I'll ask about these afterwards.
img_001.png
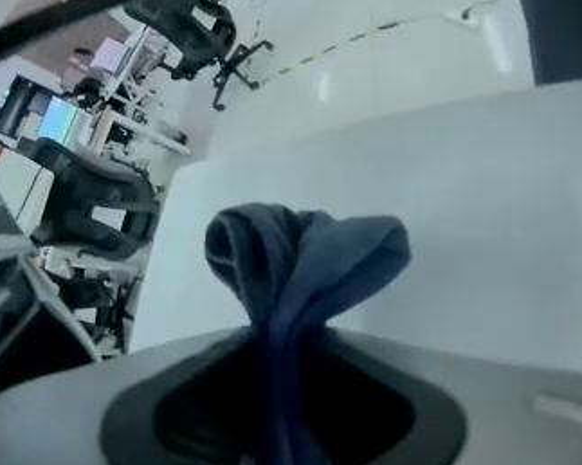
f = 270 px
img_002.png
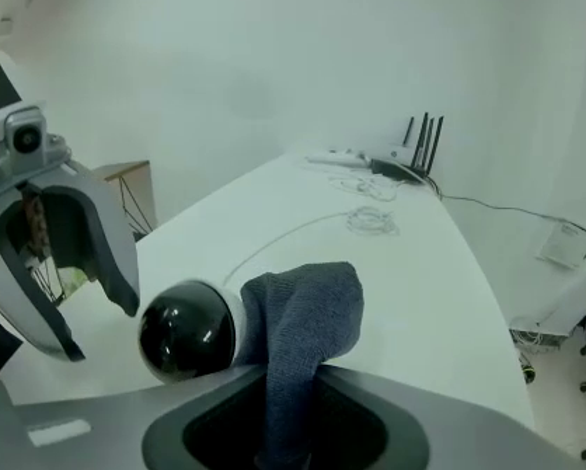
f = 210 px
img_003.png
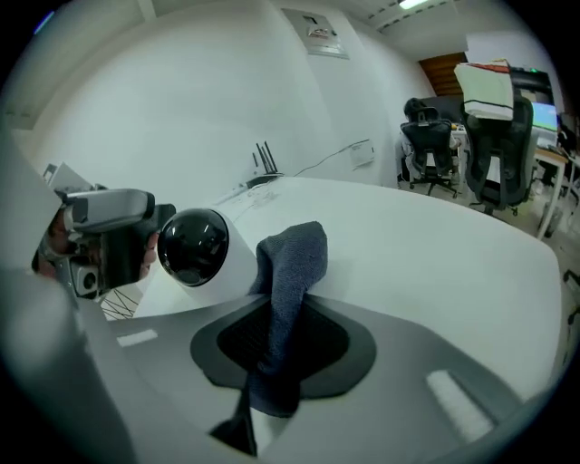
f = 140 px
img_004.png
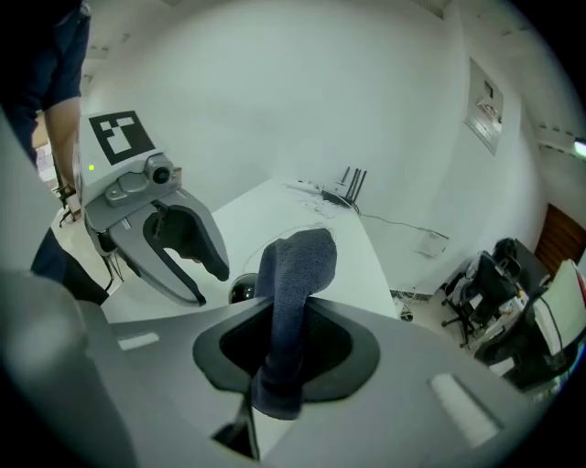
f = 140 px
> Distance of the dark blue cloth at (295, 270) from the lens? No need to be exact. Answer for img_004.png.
10 cm
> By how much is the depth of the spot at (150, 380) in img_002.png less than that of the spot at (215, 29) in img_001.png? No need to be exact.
117 cm
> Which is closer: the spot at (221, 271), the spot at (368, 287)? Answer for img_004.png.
the spot at (221, 271)
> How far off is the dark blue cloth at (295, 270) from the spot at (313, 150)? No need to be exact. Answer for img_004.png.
94 cm
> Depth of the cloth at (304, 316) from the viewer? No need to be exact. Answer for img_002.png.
10 cm
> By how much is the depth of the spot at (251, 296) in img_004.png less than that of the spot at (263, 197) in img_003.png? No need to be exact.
36 cm
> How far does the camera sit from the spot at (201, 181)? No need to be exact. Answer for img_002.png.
115 cm
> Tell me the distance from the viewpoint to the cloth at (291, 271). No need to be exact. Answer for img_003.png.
10 cm
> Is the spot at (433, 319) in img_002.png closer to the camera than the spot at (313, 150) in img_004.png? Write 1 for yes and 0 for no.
1
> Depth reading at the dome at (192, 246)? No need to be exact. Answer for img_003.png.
8 cm
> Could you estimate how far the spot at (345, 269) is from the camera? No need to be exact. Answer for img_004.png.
36 cm
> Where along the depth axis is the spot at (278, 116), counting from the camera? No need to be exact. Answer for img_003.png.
84 cm
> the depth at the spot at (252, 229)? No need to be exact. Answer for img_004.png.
43 cm
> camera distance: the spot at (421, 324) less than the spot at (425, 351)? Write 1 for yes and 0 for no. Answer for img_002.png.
0
